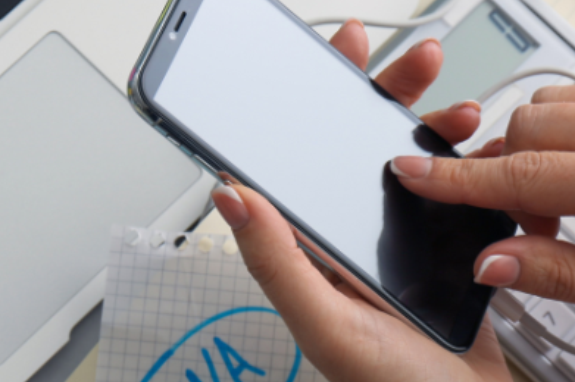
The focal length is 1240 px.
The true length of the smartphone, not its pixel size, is 14.1 cm.
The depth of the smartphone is 39.7 cm.
